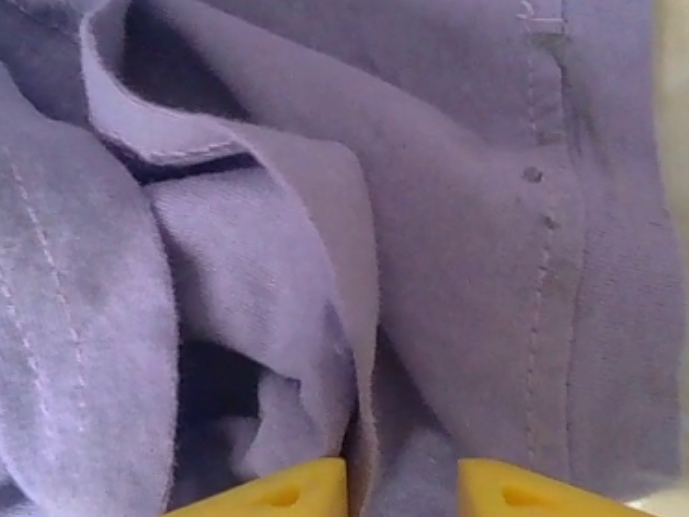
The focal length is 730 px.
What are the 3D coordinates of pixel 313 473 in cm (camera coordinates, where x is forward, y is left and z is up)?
(8.6, 0.3, -2.5)

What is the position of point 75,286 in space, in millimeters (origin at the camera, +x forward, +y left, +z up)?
(104, 37, -4)

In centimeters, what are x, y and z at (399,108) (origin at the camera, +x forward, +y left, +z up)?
(12.3, -0.9, 2.6)

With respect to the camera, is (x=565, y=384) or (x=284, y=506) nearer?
(x=284, y=506)

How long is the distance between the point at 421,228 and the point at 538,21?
0.142 feet

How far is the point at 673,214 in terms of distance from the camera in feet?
0.41

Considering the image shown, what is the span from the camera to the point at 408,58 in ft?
0.43

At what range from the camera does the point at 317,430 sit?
0.11 meters

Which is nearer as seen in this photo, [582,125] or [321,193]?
[321,193]

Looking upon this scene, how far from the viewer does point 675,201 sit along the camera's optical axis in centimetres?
12.4

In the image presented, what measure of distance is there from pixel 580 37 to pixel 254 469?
91 millimetres

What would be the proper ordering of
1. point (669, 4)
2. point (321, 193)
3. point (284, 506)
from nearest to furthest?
point (284, 506)
point (321, 193)
point (669, 4)

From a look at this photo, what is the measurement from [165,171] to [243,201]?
0.02 meters

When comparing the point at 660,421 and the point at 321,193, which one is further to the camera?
the point at 660,421

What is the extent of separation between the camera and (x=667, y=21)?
12.1 cm

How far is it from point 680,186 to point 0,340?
0.362 feet

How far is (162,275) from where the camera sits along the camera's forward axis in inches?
4.16

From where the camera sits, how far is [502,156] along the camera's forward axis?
12.6cm

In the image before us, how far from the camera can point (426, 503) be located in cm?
12.3

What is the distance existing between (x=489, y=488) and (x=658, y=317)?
2.26 inches

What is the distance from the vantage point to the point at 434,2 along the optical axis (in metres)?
0.13

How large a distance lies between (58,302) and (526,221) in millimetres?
74

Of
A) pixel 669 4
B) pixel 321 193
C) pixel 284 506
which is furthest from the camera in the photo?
pixel 669 4
